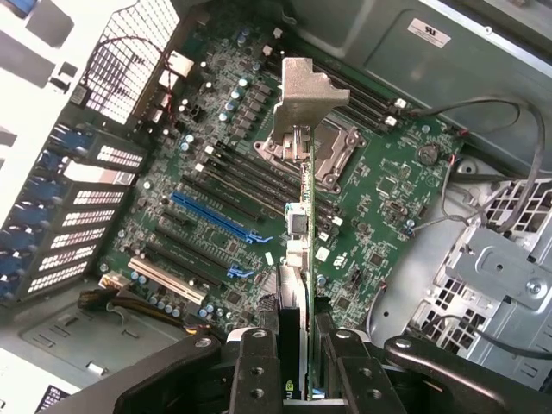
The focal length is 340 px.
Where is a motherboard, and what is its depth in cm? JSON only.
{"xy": [200, 239], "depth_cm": 36.0}
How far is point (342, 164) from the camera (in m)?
0.35
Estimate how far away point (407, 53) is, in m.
0.28
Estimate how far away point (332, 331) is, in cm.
11.7
